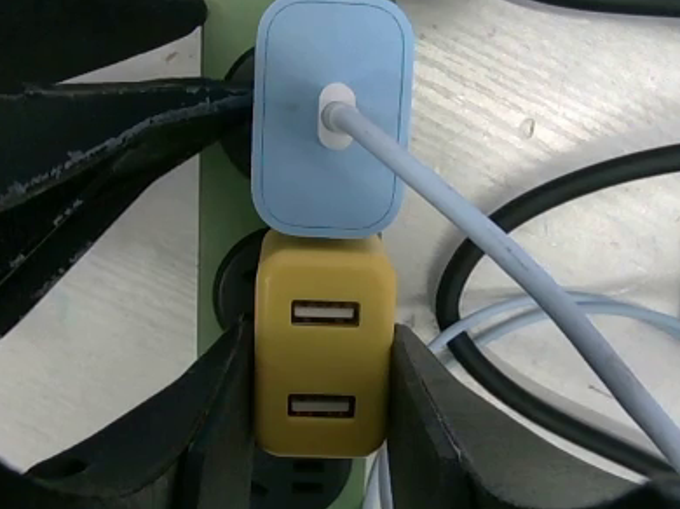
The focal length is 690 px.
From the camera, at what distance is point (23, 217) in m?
0.118

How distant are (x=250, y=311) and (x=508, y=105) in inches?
3.55

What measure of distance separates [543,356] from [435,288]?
3.9cm

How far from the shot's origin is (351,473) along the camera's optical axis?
0.611ft

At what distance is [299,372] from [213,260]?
55 mm

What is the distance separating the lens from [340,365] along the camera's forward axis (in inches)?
5.03

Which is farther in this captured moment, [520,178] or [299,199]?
[520,178]

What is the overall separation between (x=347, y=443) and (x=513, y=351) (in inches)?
3.49

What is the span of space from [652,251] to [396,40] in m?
0.118

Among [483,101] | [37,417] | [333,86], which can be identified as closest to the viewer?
[333,86]

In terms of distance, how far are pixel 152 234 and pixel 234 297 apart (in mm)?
43

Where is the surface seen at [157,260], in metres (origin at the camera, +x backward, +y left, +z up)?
(-0.200, 0.053, -0.002)

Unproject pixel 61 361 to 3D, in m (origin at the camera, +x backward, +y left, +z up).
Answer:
(-0.207, 0.085, -0.033)

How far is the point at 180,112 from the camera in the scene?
128mm

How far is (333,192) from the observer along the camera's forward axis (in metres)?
0.124

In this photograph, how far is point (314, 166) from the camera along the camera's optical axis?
0.123 meters

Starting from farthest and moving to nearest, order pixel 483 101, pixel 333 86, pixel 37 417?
1. pixel 37 417
2. pixel 483 101
3. pixel 333 86

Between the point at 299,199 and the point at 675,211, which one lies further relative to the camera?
the point at 675,211

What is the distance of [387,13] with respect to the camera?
0.119 m

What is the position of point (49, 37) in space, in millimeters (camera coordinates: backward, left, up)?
(-133, 57, 43)

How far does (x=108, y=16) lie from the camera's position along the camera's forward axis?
138 mm

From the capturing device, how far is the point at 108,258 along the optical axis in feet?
0.658

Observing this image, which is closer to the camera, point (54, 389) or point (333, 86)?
point (333, 86)
